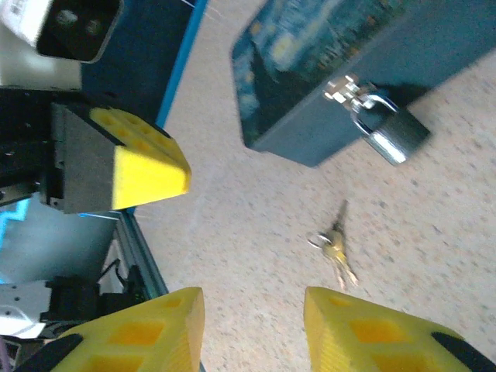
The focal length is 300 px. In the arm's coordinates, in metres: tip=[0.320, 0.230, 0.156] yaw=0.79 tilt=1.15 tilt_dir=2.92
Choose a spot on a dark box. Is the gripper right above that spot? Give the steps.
Dark box: pixel (311, 62)
Where the gripper would land: (441, 310)
Gap right in the image: about -0.011 m
Gap up in the image: about 0.150 m
Image right, in the arm's axes = (cos(yaw), sin(yaw)) = (cos(0.79), sin(0.79)) = (0.704, 0.710)
Image up, in the arm's axes = (-sin(yaw), cos(yaw)) = (-0.710, 0.704)
Move = gap right * image right + gap up * image up = -0.011 * (0.704, 0.710) + 0.150 * (-0.710, 0.704) = (-0.114, 0.098) m
Goal = tip + move = (0.320, 0.230) + (-0.114, 0.098) = (0.206, 0.328) m
Length of the move = sqrt((-0.114)^2 + 0.098^2) = 0.150 m
Lined up (within 0.02 m)? 0.150 >= 0.02, so no
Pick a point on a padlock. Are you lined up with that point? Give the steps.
Padlock: pixel (384, 131)
Where the gripper would land: (441, 310)
Gap right in the image: about 0.005 m (measured in the arm's xy plane; from this camera angle, the point appears left of the landing spot)
Gap up in the image: about 0.109 m
Image right, in the arm's axes = (cos(yaw), sin(yaw)) = (cos(0.79), sin(0.79)) = (0.704, 0.710)
Image up, in the arm's axes = (-sin(yaw), cos(yaw)) = (-0.710, 0.704)
Move = gap right * image right + gap up * image up = 0.005 * (0.704, 0.710) + 0.109 * (-0.710, 0.704) = (-0.074, 0.080) m
Goal = tip + move = (0.320, 0.230) + (-0.074, 0.080) = (0.246, 0.310) m
Length of the move = sqrt((-0.074)^2 + 0.080^2) = 0.109 m
Lined up (within 0.02 m)? 0.109 >= 0.02, so no
